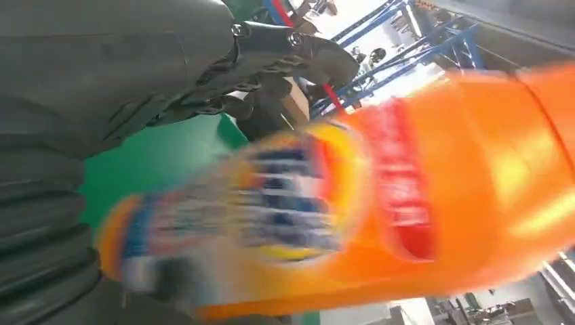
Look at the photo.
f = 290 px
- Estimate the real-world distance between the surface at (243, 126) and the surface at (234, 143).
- 0.077 m
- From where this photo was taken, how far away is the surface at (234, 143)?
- 0.777 m
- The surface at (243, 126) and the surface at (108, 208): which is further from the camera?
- The surface at (243, 126)
